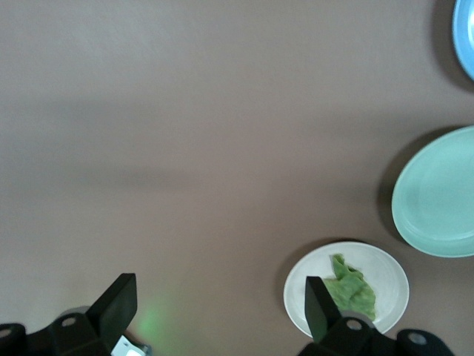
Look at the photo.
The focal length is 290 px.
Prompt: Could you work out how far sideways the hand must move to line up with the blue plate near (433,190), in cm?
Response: Right 28.8 centimeters

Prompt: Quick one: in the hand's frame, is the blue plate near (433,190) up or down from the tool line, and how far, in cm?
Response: Up 2.7 centimeters

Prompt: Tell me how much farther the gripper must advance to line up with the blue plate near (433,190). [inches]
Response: 9.7 inches

